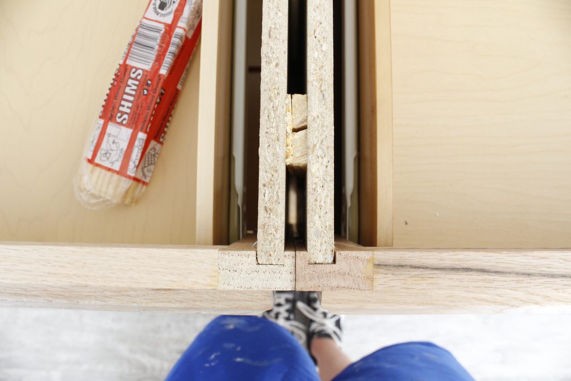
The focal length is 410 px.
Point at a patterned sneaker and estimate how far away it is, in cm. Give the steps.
Pixel: (319, 319)
Opposite edges: (304, 293), (339, 347)
Span in the image = √((339 - 304)² + (347 - 293)²) = 64 px
Actual span ≈ 15.0 cm
Distance = focal length × actual span / span in the image = 410 × 15.0 / 64 = 96.1 cm
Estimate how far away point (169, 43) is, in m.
0.581
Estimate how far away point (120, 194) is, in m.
0.607
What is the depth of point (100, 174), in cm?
59.9
